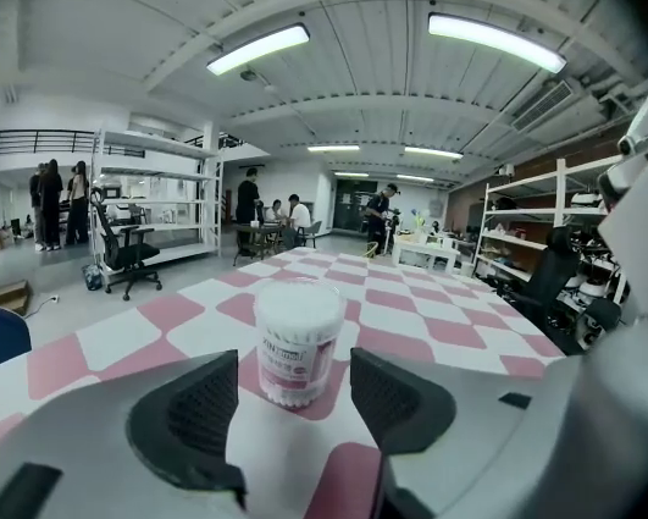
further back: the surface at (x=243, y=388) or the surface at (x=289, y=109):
the surface at (x=289, y=109)
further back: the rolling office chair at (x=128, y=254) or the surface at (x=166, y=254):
the surface at (x=166, y=254)
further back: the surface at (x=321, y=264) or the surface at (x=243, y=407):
the surface at (x=321, y=264)
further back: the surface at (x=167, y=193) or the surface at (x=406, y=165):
the surface at (x=406, y=165)
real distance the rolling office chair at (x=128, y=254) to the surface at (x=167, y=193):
493 cm
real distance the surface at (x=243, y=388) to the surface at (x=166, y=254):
319 cm
